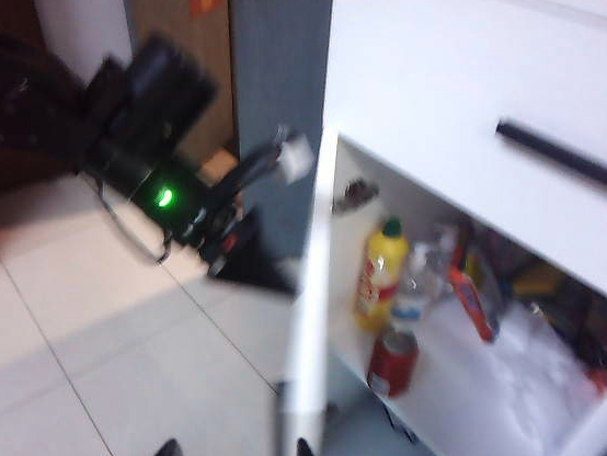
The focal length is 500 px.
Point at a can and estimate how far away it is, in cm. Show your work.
Location: (393, 356)
Edges: (372, 357), (413, 368)
Size in the image = √((413 - 372)² + (368 - 357)²) = 42 px
Real size ≈ 6.1 cm
Depth = focal length · real size / size in the image = 500 · 6.1 / 42 = 72.6 cm
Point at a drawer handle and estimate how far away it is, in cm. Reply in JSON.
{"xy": [596, 170], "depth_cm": 36.1}
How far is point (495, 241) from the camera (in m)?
0.900
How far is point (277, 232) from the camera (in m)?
1.694
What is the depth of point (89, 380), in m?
1.394
